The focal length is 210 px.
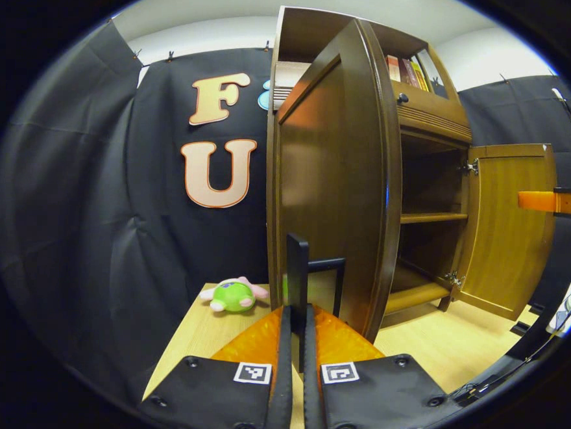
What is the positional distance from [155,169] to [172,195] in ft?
0.559

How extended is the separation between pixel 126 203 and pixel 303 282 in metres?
0.895

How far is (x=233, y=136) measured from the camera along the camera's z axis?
0.789 m

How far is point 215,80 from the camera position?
769 millimetres

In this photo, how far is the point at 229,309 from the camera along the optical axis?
1.927 ft

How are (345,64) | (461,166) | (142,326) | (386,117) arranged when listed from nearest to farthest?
(386,117)
(345,64)
(461,166)
(142,326)

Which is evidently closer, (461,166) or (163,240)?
(461,166)

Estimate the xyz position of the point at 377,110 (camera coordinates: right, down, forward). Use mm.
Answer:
(55, -72, 103)

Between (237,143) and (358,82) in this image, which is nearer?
(358,82)

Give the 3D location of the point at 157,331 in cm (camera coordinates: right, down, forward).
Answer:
(-60.6, 61.3, 68.4)

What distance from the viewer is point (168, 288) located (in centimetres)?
81.6

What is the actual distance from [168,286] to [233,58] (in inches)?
52.87

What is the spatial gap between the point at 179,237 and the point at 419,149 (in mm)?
1006

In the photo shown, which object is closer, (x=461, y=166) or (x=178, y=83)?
(x=461, y=166)

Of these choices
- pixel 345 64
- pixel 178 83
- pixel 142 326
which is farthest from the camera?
pixel 178 83

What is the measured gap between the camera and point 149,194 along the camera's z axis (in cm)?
77.3

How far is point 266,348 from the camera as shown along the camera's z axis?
8.1cm

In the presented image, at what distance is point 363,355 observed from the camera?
0.223 ft

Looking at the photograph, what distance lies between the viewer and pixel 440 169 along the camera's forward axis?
1.730 feet

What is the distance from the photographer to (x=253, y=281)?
0.883m

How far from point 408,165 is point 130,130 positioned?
1236mm

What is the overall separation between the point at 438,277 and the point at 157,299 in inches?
45.24

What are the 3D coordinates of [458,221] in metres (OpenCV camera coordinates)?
(0.519, 0.028, 0.466)
